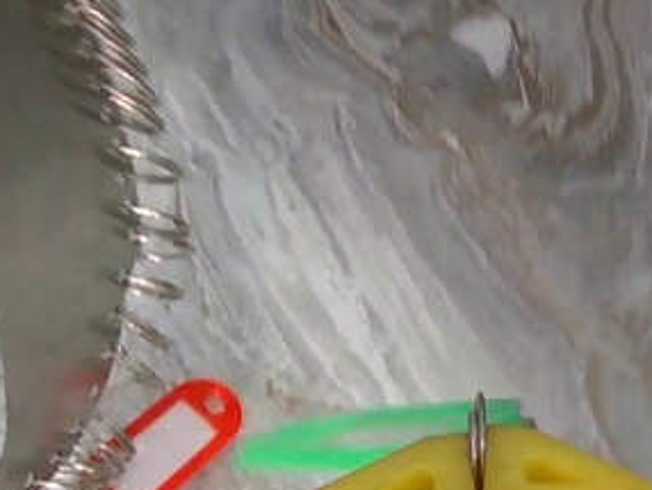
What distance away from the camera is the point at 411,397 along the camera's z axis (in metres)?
0.259

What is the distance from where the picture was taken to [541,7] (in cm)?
28.2

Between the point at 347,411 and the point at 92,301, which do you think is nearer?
the point at 347,411

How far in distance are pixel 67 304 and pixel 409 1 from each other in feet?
0.467

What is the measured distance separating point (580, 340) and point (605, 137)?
0.064 metres

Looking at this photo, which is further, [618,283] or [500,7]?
[500,7]

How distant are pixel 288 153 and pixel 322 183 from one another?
0.015 m

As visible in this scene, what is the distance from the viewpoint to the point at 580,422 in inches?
9.78

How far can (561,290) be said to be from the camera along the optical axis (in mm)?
258

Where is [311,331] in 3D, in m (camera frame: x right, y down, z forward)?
(-0.003, 0.025, 0.269)

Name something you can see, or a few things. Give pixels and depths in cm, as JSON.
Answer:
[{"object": "red key", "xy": [167, 452], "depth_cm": 26.1}]

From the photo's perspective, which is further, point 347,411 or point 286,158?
point 286,158

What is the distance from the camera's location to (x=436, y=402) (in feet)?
0.843

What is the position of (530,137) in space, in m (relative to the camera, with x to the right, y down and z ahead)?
(0.064, -0.033, 0.272)

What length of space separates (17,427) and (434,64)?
16.3 cm

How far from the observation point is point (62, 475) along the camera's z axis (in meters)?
0.267

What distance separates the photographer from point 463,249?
267mm

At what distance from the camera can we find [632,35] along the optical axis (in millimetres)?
274
